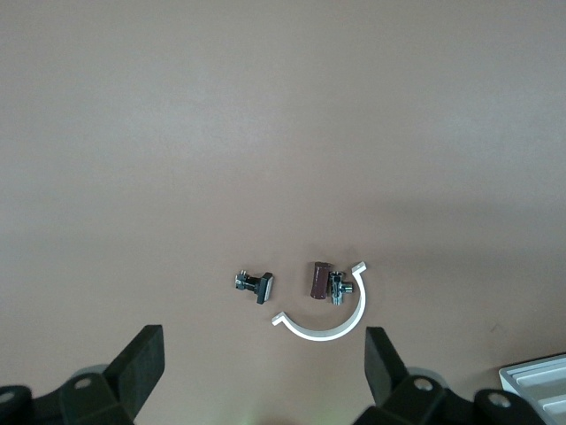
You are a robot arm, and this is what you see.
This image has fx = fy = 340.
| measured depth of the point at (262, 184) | 60.2 centimetres |
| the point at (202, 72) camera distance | 57.4 centimetres |
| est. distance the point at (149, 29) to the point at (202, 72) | 11.2 centimetres |
